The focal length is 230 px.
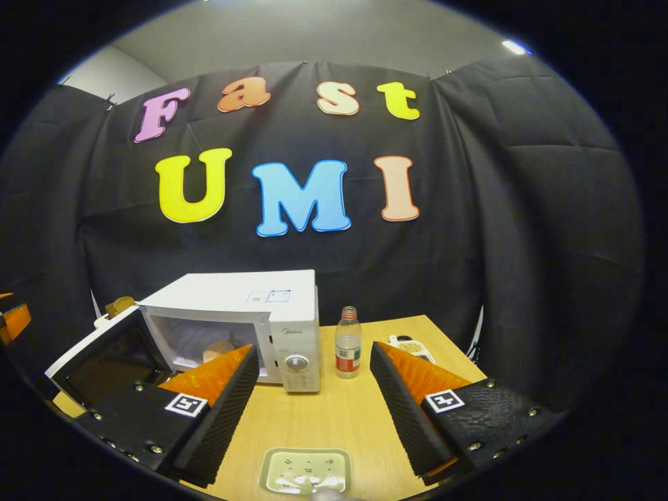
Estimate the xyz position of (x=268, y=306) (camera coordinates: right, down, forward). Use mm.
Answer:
(-120, 118, 389)

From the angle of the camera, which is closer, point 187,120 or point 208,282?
point 208,282

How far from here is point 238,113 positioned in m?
0.69

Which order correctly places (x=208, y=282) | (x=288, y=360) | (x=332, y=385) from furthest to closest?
(x=208, y=282) → (x=332, y=385) → (x=288, y=360)

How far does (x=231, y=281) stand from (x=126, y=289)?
0.60 meters

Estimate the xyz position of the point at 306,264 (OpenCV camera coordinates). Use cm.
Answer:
(-9.9, 5.6, 80.3)

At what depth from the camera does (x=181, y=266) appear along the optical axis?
0.72 meters

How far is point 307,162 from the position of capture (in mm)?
763

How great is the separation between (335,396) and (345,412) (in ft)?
0.19

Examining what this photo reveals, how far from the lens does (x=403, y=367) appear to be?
0.10 metres

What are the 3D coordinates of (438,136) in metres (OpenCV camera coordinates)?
(0.494, -0.587, 0.817)

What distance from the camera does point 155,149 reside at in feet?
2.05

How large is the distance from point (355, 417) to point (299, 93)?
1226mm

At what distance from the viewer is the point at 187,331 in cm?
44.5

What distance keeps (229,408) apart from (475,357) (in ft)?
4.19

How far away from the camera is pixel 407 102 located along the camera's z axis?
0.79 meters

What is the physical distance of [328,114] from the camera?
2.468ft

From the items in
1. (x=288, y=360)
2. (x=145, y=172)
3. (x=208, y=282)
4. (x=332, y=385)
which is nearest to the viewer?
(x=288, y=360)

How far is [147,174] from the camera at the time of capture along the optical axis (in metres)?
0.63

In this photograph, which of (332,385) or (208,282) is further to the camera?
(208,282)

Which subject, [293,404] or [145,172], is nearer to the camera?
[293,404]

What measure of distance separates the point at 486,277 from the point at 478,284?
13.2cm

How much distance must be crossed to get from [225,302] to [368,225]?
0.58 m
